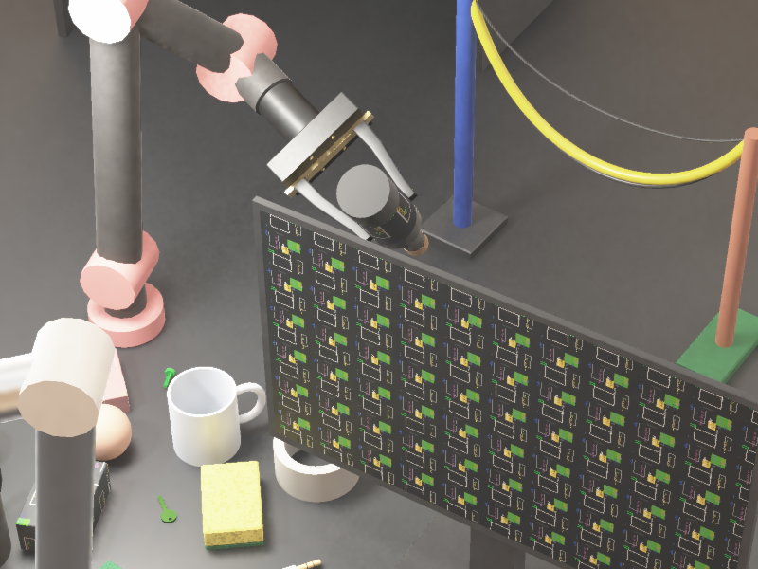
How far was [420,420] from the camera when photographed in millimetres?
2073

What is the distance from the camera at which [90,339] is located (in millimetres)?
1582

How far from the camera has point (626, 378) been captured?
1863 millimetres

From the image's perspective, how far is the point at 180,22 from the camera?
2.24m

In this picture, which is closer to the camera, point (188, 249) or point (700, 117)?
point (188, 249)

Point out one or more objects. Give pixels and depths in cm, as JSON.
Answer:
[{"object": "sponge", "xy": [231, 505], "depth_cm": 227.7}, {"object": "mug", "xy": [207, 414], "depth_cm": 230.6}]

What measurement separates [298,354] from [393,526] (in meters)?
0.29

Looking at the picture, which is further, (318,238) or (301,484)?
(301,484)

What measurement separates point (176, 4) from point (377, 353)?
1.592ft

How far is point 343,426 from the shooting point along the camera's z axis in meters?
2.15

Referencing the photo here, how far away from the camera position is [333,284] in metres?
2.02

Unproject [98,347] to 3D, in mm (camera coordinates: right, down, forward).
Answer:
(-222, 50, 1583)

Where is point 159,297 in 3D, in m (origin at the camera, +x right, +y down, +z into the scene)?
(-0.276, 0.016, 2.526)

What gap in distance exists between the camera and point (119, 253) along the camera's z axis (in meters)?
2.42

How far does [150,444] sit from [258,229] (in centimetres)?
46.5

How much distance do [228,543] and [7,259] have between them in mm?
585

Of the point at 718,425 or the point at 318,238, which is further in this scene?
the point at 318,238

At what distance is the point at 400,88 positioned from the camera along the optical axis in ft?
9.47
